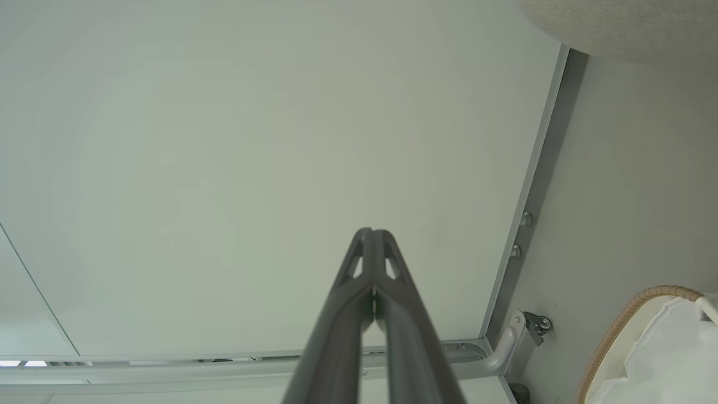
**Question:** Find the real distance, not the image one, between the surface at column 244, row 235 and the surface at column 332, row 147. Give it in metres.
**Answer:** 0.285 metres.

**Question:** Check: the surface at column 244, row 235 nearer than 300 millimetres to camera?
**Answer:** No.

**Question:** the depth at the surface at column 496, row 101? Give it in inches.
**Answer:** 24.1 inches.

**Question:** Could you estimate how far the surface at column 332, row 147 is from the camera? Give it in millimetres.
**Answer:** 637 millimetres.

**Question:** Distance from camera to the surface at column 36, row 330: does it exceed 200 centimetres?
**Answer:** No.

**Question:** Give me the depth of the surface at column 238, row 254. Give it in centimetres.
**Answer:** 72.6 centimetres.

